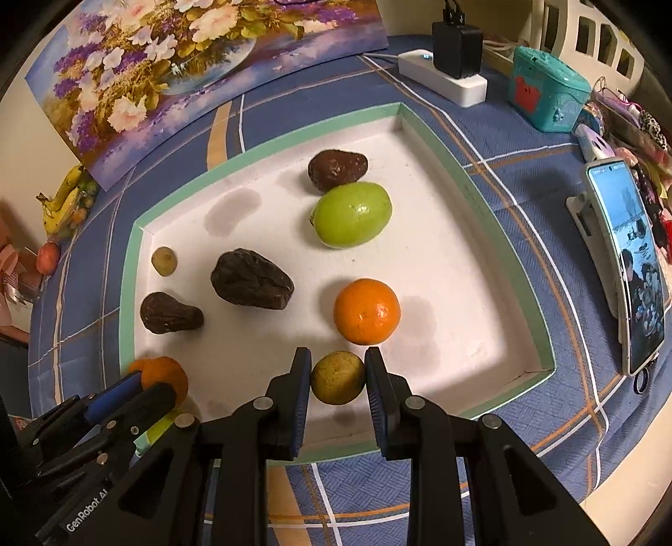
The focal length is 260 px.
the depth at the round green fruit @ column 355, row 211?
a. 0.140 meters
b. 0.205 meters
a
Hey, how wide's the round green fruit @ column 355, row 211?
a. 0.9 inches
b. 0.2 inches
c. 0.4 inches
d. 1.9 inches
d
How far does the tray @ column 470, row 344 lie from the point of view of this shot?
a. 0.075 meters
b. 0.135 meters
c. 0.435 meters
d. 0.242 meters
b
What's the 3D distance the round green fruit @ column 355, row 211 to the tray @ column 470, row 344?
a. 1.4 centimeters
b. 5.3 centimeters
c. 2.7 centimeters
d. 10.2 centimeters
d
